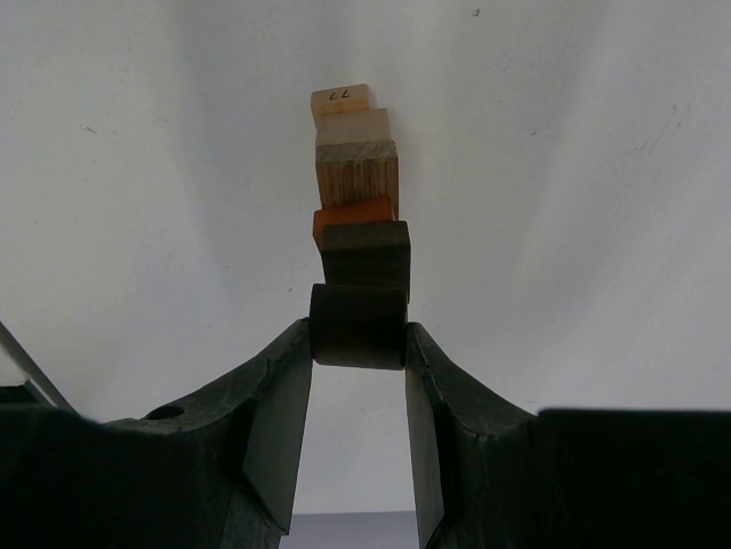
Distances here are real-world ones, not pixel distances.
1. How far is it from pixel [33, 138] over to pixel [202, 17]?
104 millimetres
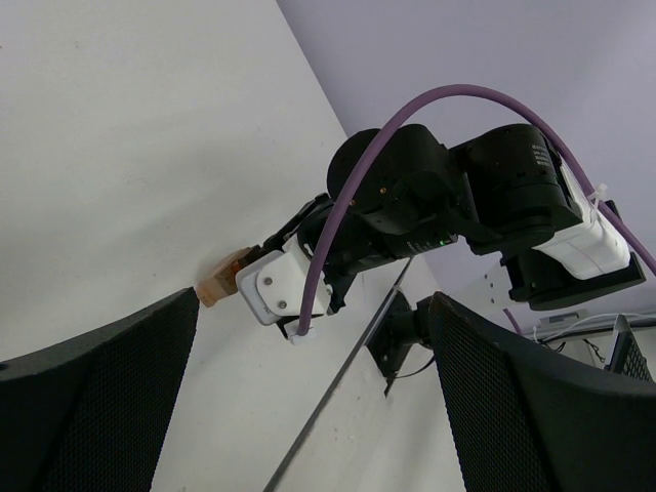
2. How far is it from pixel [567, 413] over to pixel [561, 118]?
854 millimetres
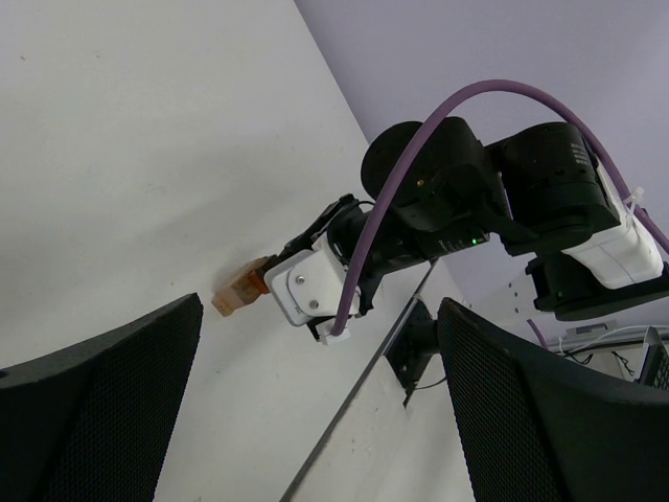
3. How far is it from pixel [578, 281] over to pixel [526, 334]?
581 millimetres
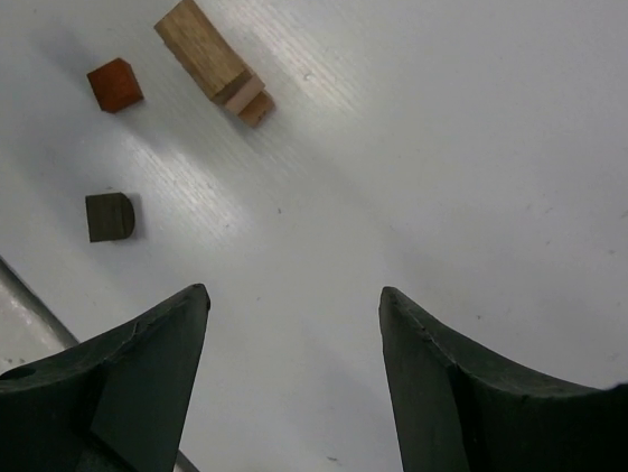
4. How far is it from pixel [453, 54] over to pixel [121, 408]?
304 millimetres
